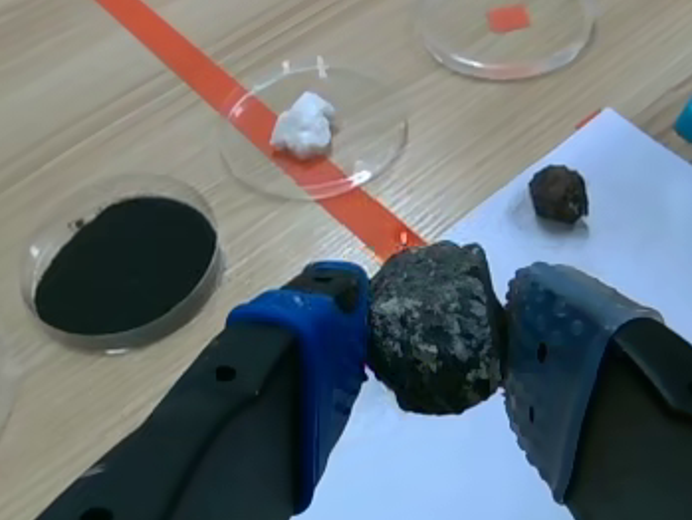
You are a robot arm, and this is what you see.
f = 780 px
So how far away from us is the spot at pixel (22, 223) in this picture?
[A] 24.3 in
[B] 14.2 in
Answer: B
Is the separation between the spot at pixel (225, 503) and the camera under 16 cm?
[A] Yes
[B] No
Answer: A
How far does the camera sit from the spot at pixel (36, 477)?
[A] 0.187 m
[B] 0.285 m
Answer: B
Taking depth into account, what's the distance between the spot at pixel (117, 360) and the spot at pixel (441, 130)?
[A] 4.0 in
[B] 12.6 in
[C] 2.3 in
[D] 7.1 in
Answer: D
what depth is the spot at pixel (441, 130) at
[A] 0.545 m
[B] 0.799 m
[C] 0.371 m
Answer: C
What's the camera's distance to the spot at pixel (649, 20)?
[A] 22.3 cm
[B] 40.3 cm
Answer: B
